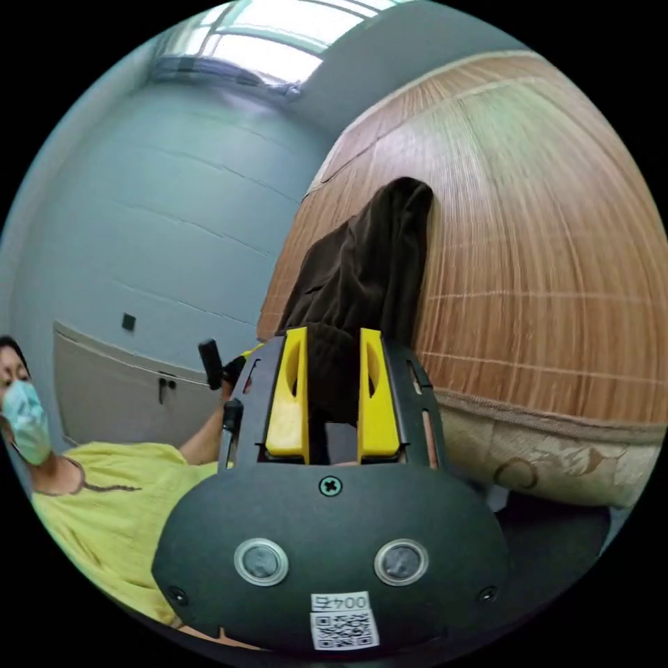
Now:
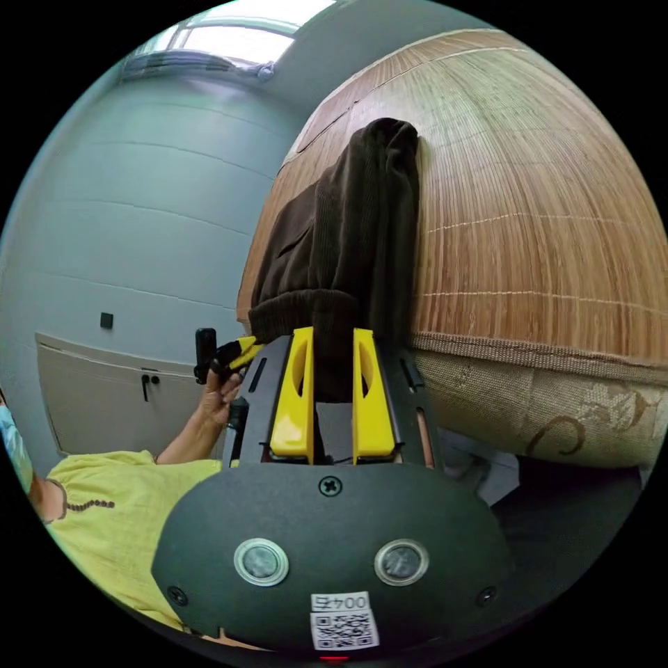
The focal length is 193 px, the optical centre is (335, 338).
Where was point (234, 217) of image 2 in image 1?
[257, 237]
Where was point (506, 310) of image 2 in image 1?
[478, 374]
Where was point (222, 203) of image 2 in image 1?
[247, 222]
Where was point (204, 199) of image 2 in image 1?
[230, 217]
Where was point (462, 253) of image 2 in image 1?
[452, 322]
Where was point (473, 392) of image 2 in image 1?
[449, 430]
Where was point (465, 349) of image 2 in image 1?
[443, 399]
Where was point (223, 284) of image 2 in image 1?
[244, 300]
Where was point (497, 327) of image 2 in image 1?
[470, 385]
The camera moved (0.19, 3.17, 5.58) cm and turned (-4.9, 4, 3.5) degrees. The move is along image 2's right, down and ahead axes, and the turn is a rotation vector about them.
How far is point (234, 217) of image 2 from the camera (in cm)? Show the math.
In image 1: (257, 237)
Lens distortion: too large to triangulate
Depth by eye ~ 112.1 cm
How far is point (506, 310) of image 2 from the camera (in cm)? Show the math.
In image 1: (478, 374)
Lens distortion: too large to triangulate
Depth by eye ~ 10.5 cm
